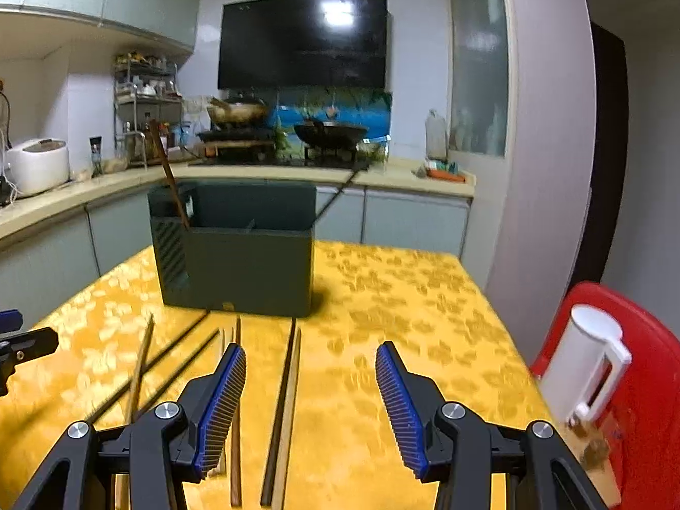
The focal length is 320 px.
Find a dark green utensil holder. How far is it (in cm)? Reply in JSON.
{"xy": [237, 255], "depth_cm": 37.0}
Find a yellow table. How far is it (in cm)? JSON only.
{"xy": [396, 306], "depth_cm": 43.9}
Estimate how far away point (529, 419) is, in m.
0.233
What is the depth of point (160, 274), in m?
0.396
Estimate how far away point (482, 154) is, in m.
0.910
